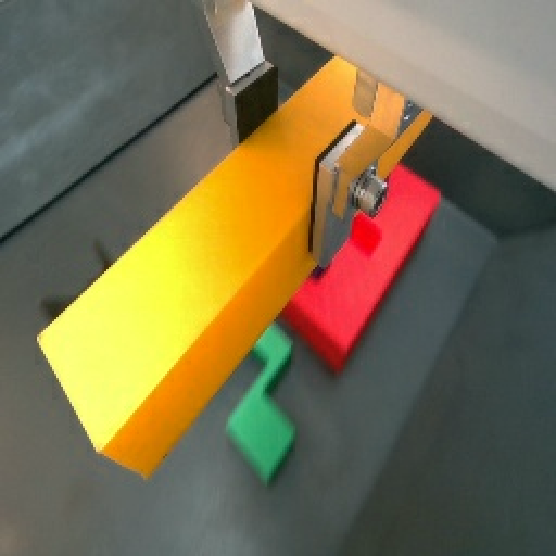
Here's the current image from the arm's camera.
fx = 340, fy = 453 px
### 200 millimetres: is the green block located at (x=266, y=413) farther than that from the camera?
yes

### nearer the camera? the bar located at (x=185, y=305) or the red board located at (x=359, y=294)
the bar

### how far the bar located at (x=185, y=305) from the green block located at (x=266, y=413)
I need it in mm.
268 millimetres

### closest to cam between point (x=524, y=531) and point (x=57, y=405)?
point (x=524, y=531)

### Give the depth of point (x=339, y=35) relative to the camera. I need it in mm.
72 millimetres

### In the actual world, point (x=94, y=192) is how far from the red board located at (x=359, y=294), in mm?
427 millimetres

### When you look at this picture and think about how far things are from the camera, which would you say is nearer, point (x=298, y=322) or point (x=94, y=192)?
point (x=298, y=322)

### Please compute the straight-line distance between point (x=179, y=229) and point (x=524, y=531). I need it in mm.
276 millimetres

